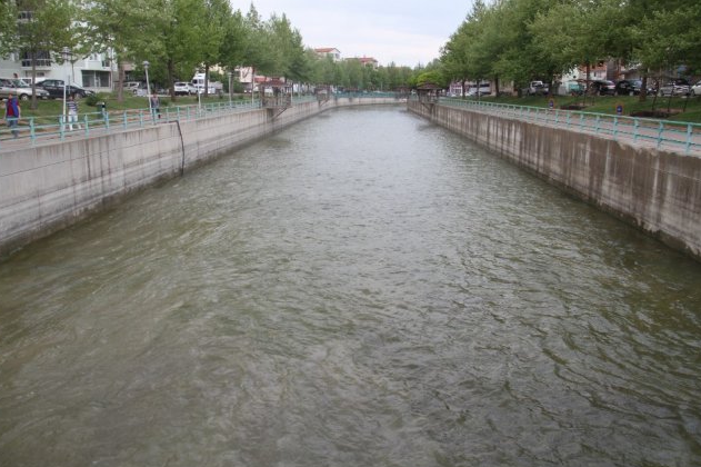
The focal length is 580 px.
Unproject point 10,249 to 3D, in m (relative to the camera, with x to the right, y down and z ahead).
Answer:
(-8.67, 0.41, 14.94)

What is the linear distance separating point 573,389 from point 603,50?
116 feet

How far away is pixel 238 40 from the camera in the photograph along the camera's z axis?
62.3 m

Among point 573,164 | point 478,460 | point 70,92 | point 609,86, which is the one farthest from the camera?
point 609,86

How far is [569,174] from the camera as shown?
80.8ft

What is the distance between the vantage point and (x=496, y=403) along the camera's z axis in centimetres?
871

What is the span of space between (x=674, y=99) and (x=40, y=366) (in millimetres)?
41499

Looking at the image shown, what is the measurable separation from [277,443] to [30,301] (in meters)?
7.38

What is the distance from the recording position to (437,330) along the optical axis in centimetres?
1114

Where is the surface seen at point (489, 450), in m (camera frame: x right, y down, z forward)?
(1.82, 2.85, 7.63)

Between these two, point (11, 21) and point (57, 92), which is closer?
point (11, 21)

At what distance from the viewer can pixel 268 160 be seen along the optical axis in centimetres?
3662

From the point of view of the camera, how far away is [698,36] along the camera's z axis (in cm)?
2551

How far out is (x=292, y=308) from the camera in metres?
12.1

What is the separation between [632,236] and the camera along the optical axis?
17.3 meters

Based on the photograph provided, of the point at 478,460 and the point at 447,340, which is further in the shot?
the point at 447,340

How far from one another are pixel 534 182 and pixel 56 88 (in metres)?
36.8

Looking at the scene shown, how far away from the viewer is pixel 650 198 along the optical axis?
17.1 metres

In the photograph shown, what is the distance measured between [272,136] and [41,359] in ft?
156

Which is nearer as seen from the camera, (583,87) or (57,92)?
(57,92)

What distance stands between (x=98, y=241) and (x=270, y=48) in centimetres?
6360

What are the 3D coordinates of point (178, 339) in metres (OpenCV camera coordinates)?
(-3.11, 1.92, 10.57)

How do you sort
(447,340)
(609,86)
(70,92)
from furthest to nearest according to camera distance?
(609,86)
(70,92)
(447,340)
